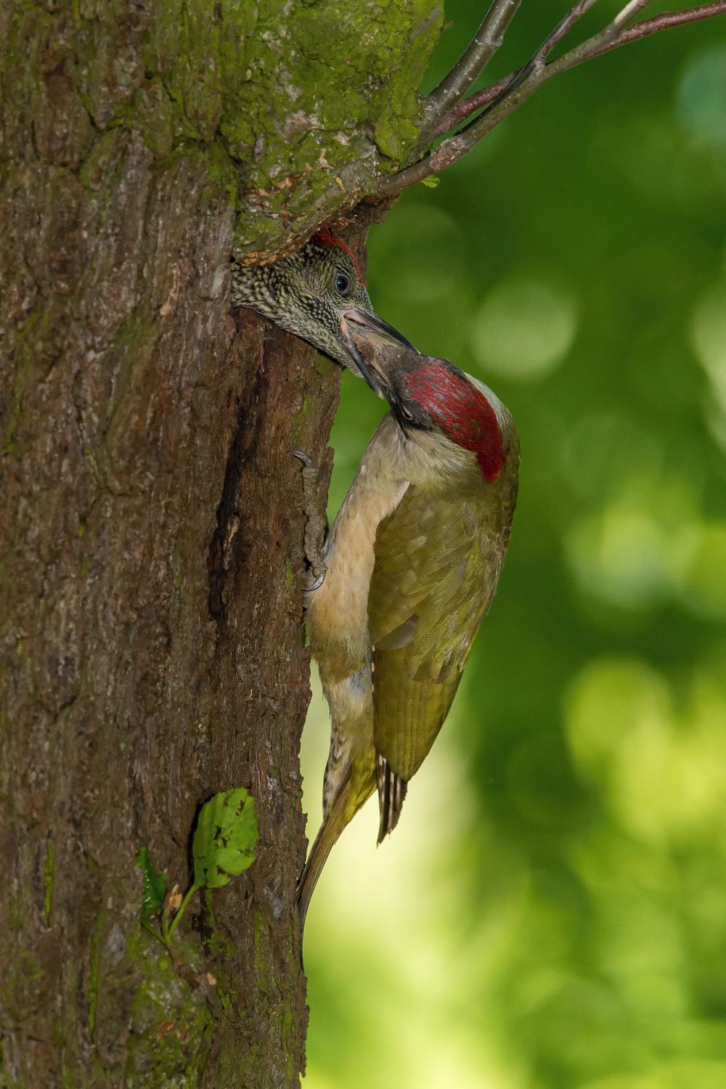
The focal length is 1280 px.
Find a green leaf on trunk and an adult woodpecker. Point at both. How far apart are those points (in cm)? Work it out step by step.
Green leaf on trunk: pixel (224, 838), depth ≈ 50.4 cm
Adult woodpecker: pixel (407, 581), depth ≈ 66.5 cm
Difference in the image plane ≈ 12.4 cm
Depth difference = 66.5 − 50.4 = 16.1 cm
Straight-line distance = √(difference in the image plane² + depth difference²) = √(12.4² + 16.1²) = 20.3 cm
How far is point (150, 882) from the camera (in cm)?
48.5
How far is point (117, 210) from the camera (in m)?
0.47
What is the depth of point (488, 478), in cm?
67.6
